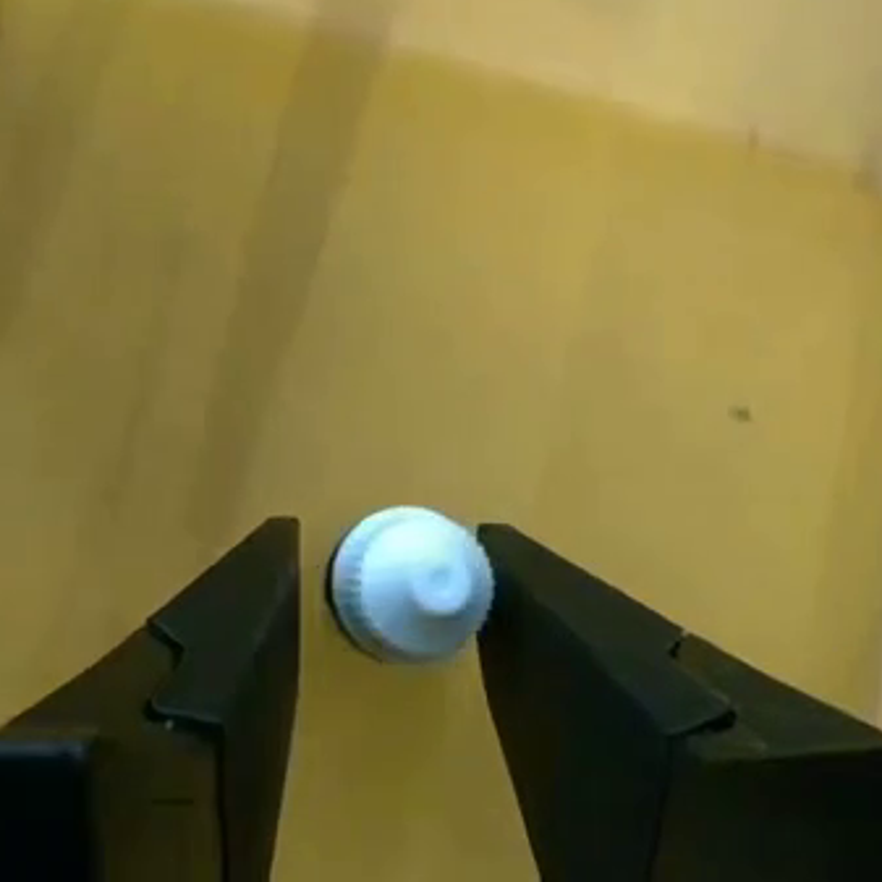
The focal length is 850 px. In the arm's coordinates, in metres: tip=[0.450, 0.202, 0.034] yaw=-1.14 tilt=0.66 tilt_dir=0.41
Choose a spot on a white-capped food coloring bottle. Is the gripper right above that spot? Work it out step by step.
White-capped food coloring bottle: pixel (409, 582)
Going straight down, the gripper lands at: (404, 566)
Gap right in the picture ≈ -0.002 m
Gap up in the picture ≈ -0.005 m
Picture right, in the arm's axes = (cos(yaw), sin(yaw)) = (cos(-1.14), sin(-1.14)) = (0.418, -0.909)
Picture up, in the arm's axes = (-sin(yaw), cos(yaw)) = (0.909, 0.418)
Move = gap right × picture right + gap up × picture up = -0.002 × (0.418, -0.909) + (-0.005) × (0.909, 0.418) = (-0.005, 0.000) m
New position = tip + move = (0.450, 0.202) + (-0.005, 0.000) = (0.445, 0.202) m
Distance to move = √((-0.005)² + 0.000²) = 0.005 m
Lined up (within 0.02 m)? 0.005 < 0.02, so yes
